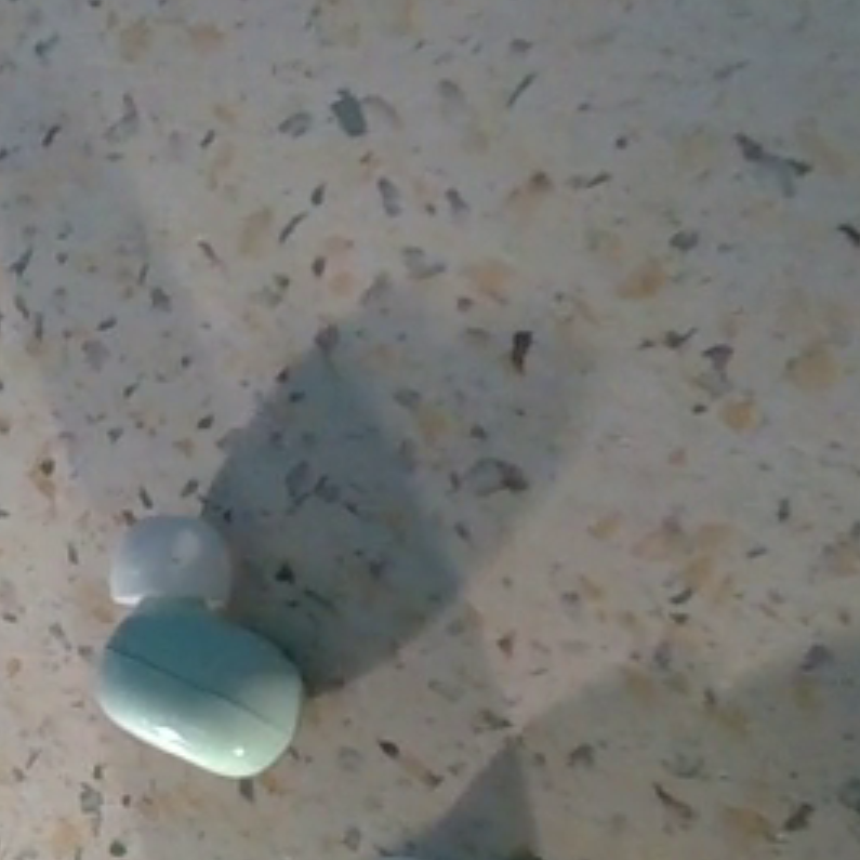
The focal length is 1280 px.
The longest visible dimension of the earbud near x=206, y=689 is 26 mm.
The earbud near x=206, y=689 has a depth from the camera of 119 mm.
From the image, the width of the earbud near x=206, y=689 is estimated at 15 mm.
